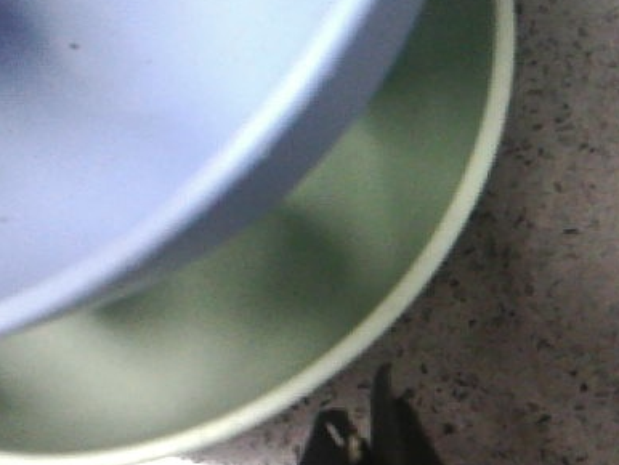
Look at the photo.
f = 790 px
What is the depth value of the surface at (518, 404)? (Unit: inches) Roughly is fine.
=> 6
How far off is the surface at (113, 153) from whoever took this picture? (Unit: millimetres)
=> 142
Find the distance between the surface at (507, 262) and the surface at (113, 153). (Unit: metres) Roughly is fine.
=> 0.08
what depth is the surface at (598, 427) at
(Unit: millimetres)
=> 151
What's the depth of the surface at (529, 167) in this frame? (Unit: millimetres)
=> 169
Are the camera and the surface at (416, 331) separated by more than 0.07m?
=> yes
